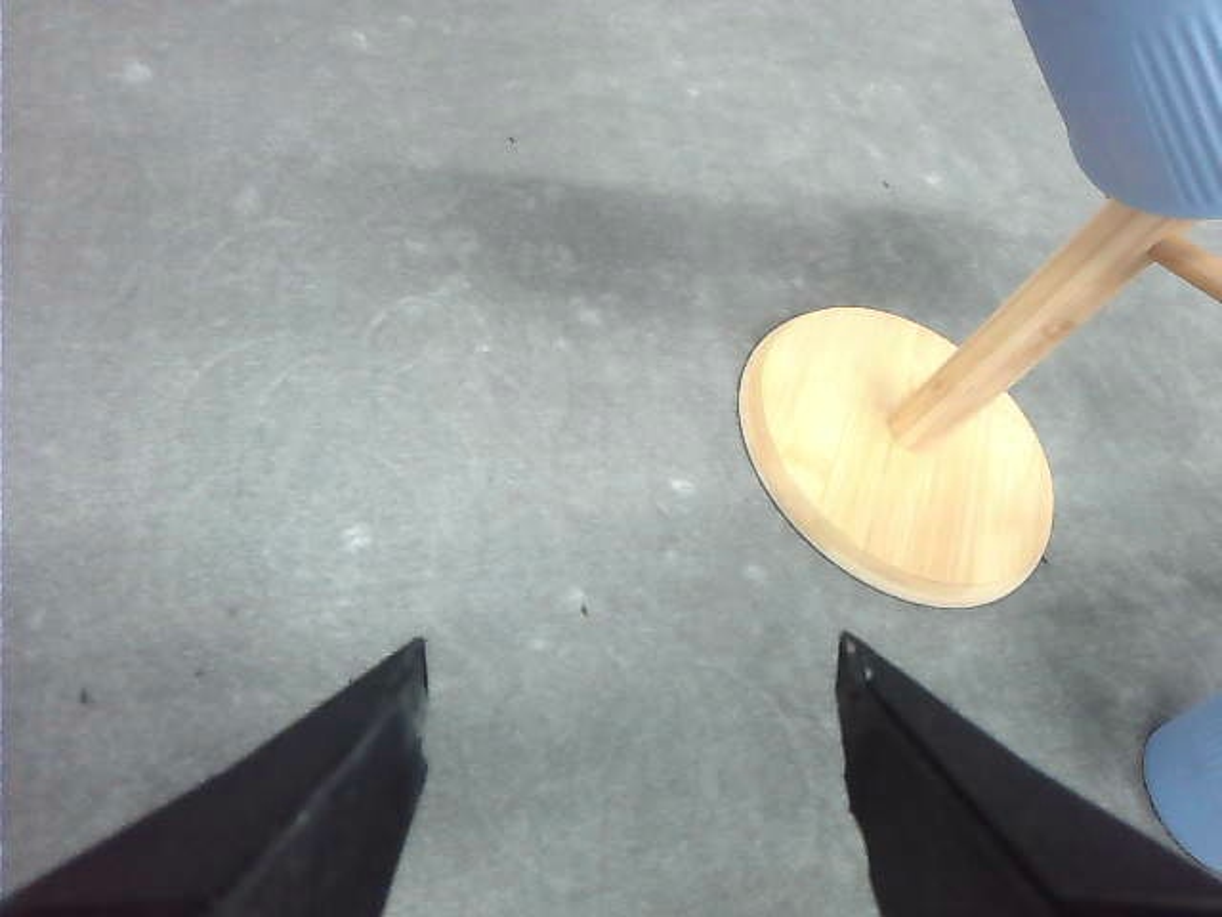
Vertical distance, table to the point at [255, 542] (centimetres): 0.0
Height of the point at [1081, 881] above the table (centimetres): 21.5
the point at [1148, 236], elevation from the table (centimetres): 14.4
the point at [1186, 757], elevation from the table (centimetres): 2.0
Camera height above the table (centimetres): 27.2
